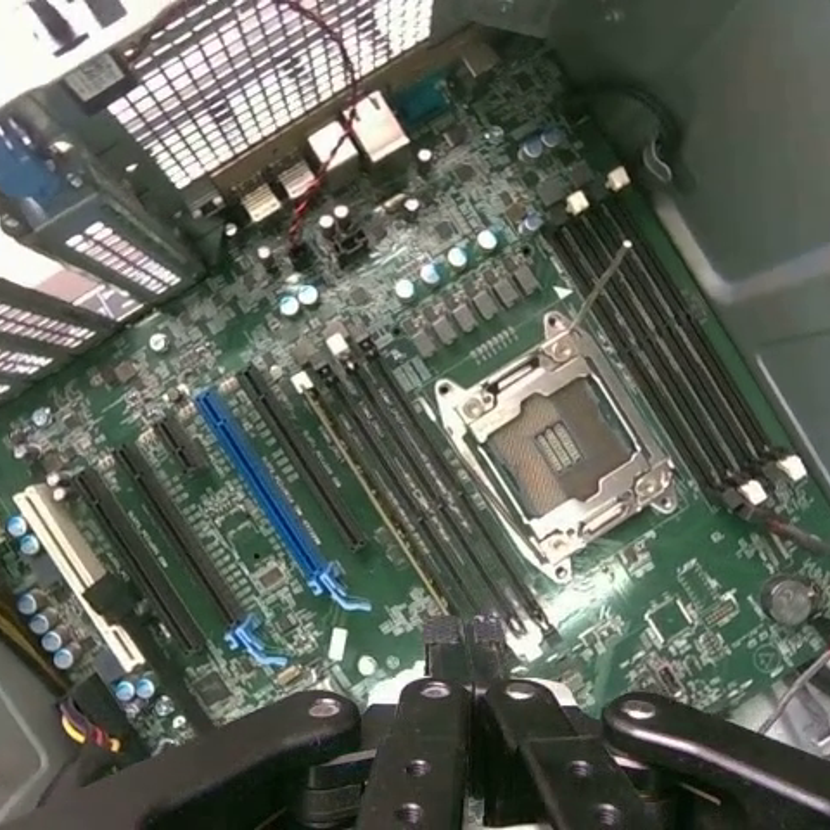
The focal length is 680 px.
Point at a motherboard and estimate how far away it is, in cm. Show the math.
Location: (476, 402)
Edge pixels: (105, 682), (708, 310)
Size in the image = sqrt((708 - 105)^2 + (682 - 310)^2) = 709 px
Actual size: about 30.5 cm
Depth = focal length * actual size / size in the image = 680 * 30.5 / 709 = 29.3 cm
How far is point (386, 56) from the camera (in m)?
0.25
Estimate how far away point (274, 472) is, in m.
0.29
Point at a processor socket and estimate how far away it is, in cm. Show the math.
Location: (552, 436)
Edge pixels: (506, 365), (611, 528)
Size in the image = sqrt((611 - 506)^2 + (528 - 365)^2) = 194 px
Actual size: about 8.3 cm
Depth = focal length * actual size / size in the image = 680 * 8.3 / 194 = 29.1 cm
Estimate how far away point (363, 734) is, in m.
0.10
